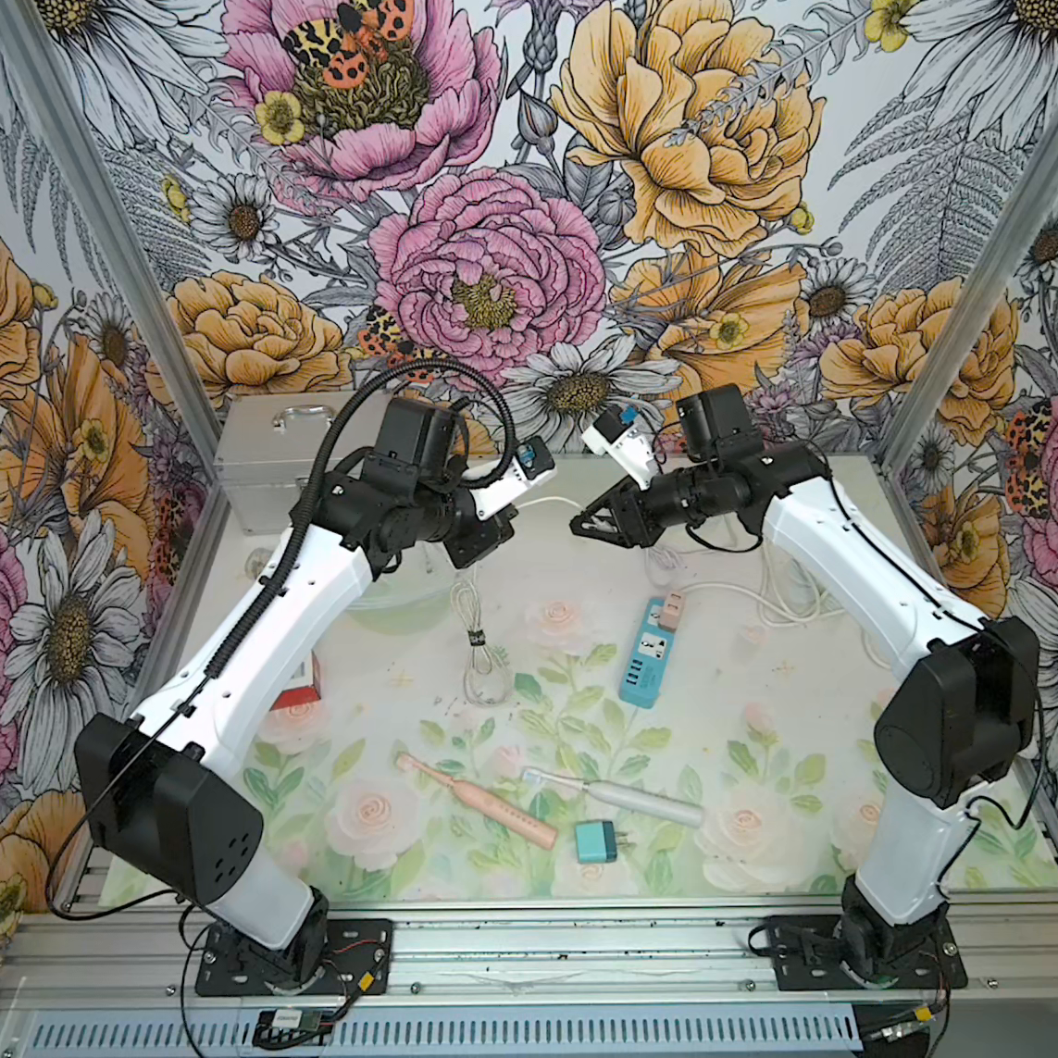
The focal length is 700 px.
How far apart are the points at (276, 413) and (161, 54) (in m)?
0.458
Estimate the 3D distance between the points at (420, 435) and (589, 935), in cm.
59.7
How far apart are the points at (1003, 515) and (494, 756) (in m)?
0.786
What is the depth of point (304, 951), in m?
0.659
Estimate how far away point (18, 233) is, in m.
0.784
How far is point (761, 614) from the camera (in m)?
1.035
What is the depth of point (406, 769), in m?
0.880
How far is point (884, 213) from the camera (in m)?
0.946
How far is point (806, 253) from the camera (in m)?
0.983
